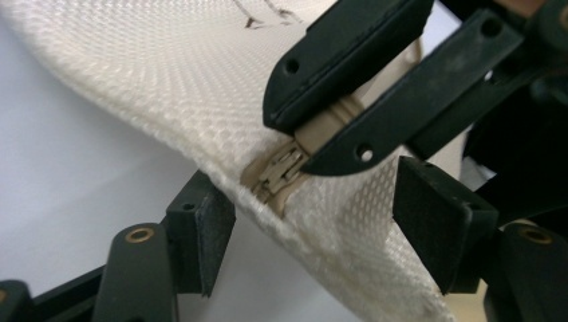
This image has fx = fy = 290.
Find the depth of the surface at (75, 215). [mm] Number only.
104
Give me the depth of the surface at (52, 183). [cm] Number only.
10.6
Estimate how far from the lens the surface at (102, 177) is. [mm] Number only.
115
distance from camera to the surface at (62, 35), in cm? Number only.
10.2
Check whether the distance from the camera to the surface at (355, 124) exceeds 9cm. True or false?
False.
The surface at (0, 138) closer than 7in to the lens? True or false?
True.
